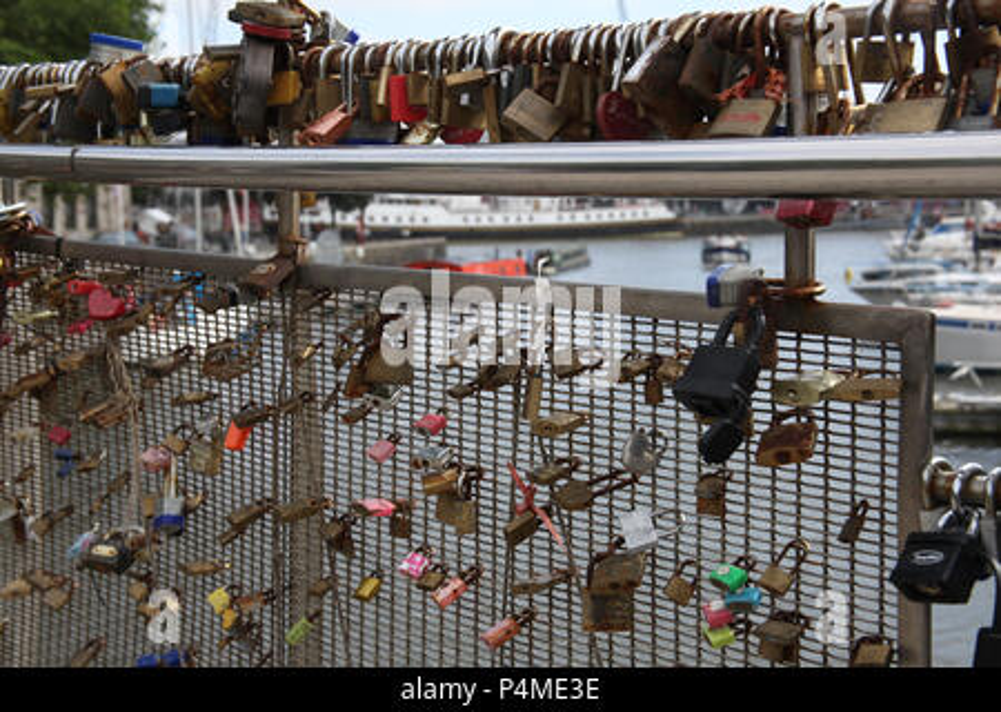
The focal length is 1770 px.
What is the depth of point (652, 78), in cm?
113.3
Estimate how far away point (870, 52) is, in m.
1.11
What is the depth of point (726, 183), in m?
0.78
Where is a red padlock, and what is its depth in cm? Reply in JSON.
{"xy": [806, 212], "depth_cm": 112.6}
